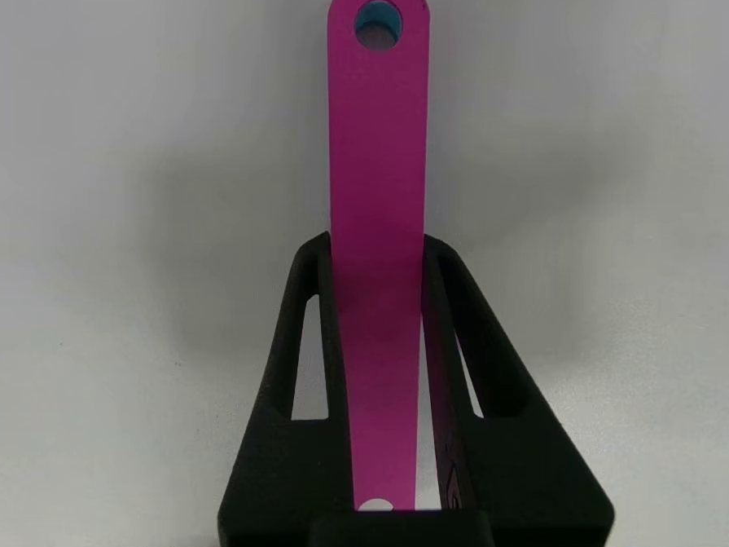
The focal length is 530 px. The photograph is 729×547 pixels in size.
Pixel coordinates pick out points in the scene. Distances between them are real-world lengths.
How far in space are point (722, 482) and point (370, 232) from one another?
122 mm

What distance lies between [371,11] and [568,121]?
5.3 centimetres

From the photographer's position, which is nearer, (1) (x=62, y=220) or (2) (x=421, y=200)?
(2) (x=421, y=200)

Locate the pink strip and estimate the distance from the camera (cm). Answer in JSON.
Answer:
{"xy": [378, 148], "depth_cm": 10.1}

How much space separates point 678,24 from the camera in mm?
115

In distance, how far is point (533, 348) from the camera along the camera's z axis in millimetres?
135

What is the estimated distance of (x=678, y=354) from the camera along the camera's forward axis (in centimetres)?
13.6

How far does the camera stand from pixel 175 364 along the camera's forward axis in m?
0.138

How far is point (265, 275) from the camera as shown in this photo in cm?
13.1

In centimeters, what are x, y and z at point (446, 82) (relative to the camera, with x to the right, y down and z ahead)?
(1.8, -4.2, 11.8)

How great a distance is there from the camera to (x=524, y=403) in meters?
0.083

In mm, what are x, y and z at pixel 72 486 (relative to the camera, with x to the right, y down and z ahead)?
(-86, 63, 149)

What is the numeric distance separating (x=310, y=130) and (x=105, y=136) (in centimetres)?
4.9

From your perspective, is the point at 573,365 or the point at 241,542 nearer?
the point at 241,542

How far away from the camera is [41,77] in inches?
4.66

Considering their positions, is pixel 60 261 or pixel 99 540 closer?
pixel 60 261

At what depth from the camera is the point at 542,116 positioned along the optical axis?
120 millimetres

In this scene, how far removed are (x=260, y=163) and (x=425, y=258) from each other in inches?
1.80
